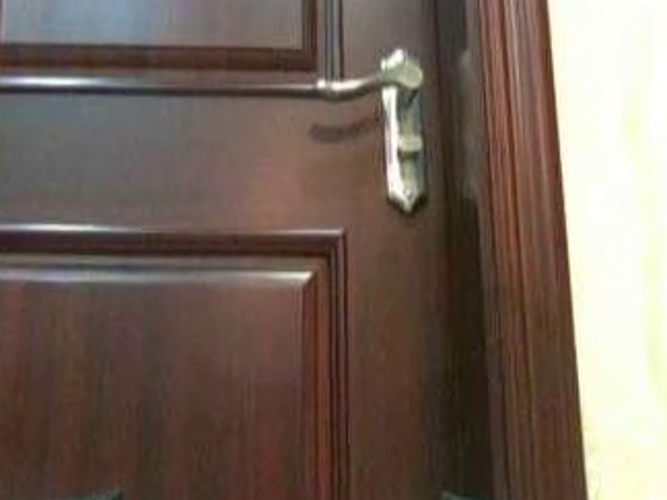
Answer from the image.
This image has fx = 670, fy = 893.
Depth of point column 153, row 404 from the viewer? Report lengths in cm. Roughly 67.0 centimetres.
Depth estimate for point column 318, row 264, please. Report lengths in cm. Roughly 72.8 centimetres.
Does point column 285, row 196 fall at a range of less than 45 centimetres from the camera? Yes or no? No.
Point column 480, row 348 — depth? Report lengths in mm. Roughly 650 millimetres.
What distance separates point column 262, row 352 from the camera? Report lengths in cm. Roughly 69.9 centimetres.
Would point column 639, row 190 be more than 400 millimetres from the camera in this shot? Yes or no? Yes.
